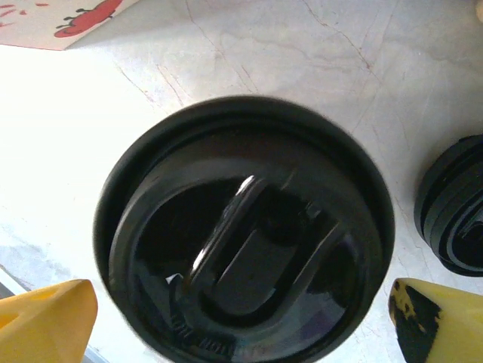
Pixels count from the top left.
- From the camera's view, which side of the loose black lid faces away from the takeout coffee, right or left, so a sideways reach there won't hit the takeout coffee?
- Right
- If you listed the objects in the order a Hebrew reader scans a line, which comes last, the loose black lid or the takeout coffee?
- The takeout coffee
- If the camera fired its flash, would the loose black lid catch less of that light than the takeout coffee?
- Yes
